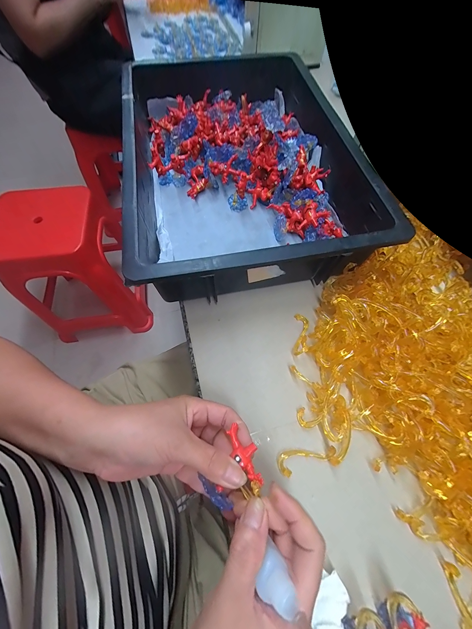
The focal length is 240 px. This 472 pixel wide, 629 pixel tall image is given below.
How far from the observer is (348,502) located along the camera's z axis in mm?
235

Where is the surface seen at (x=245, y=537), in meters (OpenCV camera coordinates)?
(0.006, 0.145, 0.155)

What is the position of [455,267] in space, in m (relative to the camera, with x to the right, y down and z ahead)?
(0.283, -0.060, 0.306)

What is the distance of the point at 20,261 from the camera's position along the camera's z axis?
67.6 cm

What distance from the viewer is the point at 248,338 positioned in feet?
1.008

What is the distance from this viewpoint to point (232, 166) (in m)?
0.395

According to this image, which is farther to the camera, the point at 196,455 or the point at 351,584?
the point at 351,584

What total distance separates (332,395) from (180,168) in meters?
0.393

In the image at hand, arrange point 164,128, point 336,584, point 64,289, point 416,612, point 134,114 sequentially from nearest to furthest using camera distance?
point 416,612 → point 336,584 → point 134,114 → point 164,128 → point 64,289

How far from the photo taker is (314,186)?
33.7 centimetres

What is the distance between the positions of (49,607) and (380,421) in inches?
11.79

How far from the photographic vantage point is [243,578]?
0.146 m

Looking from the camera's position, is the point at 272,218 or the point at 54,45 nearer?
the point at 272,218

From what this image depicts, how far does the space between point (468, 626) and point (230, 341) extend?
322mm

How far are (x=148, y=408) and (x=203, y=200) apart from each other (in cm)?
32.9

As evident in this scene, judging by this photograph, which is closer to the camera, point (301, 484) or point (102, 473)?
point (102, 473)

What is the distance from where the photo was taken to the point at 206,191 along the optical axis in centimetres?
39.7

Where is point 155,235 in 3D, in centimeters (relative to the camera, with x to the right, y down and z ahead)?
(-11.2, -11.0, 33.2)

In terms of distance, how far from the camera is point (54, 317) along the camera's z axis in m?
0.984

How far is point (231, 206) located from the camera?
15.11 inches

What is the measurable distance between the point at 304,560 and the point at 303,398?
0.136m

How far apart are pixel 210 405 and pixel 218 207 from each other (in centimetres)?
30.3

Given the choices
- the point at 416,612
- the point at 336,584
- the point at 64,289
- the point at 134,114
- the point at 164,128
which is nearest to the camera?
the point at 416,612
